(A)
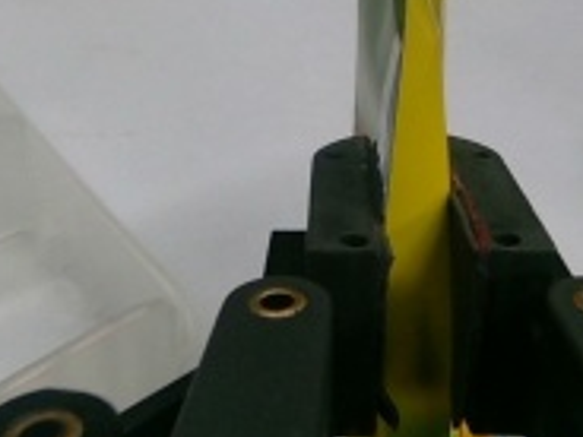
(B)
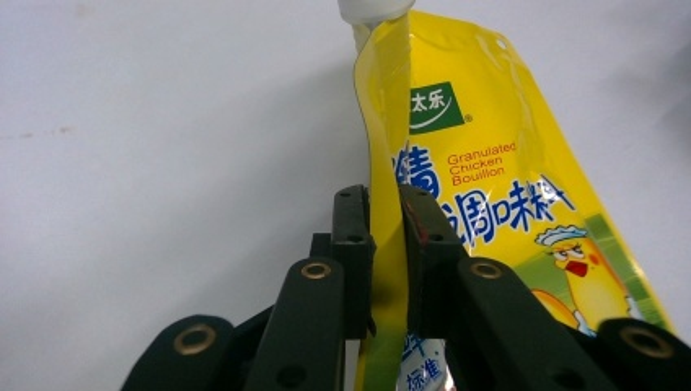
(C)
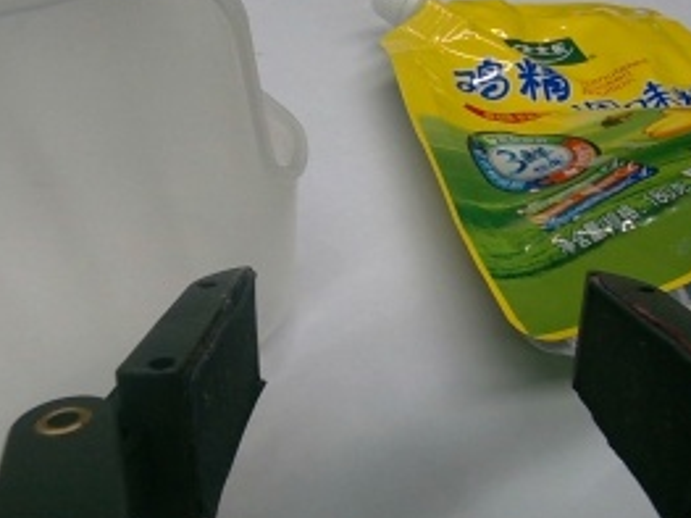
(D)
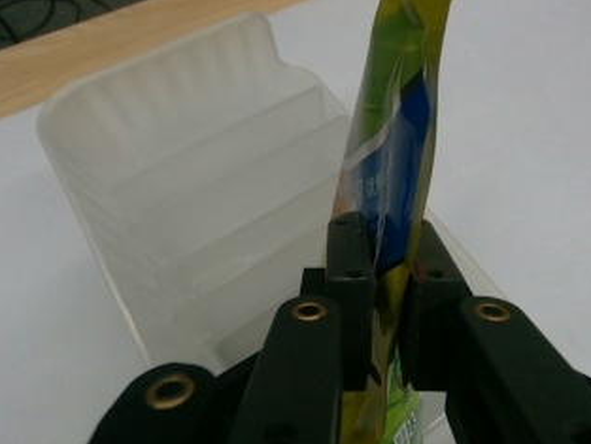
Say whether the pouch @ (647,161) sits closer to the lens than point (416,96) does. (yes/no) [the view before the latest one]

yes

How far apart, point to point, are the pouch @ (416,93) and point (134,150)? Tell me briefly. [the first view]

Somewhere around 26.6 cm.

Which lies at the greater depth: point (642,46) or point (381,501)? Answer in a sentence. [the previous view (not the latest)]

Point (642,46) is further.

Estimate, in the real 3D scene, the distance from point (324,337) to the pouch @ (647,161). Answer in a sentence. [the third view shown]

That's roughly 10.0 cm.

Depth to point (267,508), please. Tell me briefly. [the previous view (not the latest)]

11.6 cm, roughly.

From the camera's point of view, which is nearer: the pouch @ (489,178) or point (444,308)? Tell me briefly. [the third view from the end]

Closer: point (444,308)

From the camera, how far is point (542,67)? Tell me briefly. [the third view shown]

22.7 cm or so.

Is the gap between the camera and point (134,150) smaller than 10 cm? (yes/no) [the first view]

no

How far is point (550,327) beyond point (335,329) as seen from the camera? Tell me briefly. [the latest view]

16.1 cm behind.

